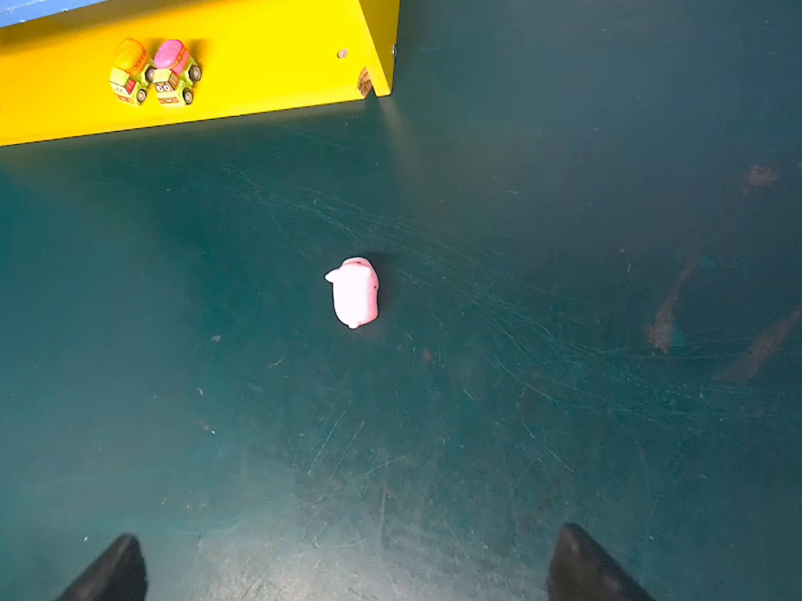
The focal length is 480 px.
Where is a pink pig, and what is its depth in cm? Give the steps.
Pixel: (352, 280)
Opposite edges: (346, 259), (365, 323)
Span in pixels = √((365 − 346)² + (323 − 259)²) = 67 px
Real span ≈ 4.3 cm
Distance from the camera = focal length × real span / span in pixels = 480 × 4.3 / 67 = 30.8 cm
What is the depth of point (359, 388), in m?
0.329
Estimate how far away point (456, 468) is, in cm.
29.4
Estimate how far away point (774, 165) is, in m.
0.282
